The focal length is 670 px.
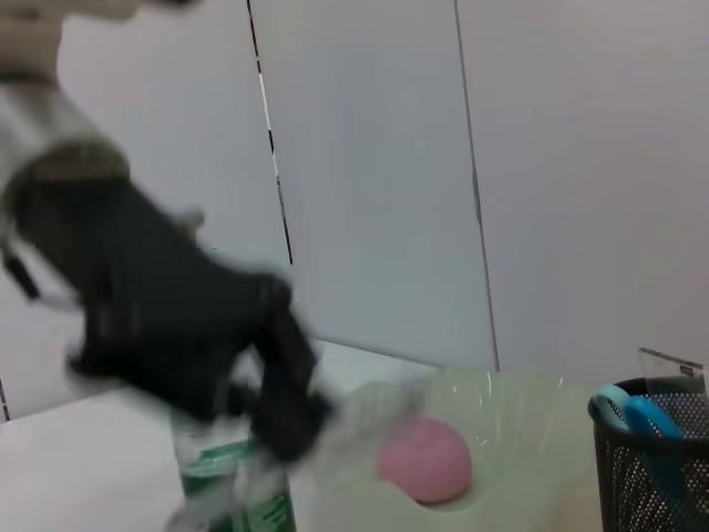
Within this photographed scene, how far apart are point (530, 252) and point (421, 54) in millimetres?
235

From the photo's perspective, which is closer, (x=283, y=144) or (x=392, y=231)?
(x=392, y=231)

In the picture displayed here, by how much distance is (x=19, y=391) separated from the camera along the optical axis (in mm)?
826

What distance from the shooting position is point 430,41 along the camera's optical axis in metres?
0.68

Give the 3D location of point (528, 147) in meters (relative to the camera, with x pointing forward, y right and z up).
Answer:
(0.601, 0.149, 0.107)

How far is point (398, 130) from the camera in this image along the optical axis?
74.7 centimetres

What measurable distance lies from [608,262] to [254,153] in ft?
1.88

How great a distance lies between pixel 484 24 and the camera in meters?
0.61

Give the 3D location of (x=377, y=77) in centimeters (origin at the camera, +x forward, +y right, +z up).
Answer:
(75.9, 1.7, 21.6)

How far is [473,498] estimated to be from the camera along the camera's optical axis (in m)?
0.47

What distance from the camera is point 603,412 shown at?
320 millimetres

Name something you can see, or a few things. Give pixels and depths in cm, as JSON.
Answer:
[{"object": "fruit plate", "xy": [521, 411], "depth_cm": 51.8}]

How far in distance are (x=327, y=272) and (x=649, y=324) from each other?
1.603 feet

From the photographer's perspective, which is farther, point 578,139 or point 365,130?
point 365,130

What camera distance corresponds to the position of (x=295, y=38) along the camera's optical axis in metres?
0.88

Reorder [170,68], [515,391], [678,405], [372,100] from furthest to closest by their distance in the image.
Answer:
[170,68] > [372,100] > [515,391] > [678,405]

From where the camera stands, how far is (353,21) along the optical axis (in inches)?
30.46

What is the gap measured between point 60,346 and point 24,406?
3.20 inches
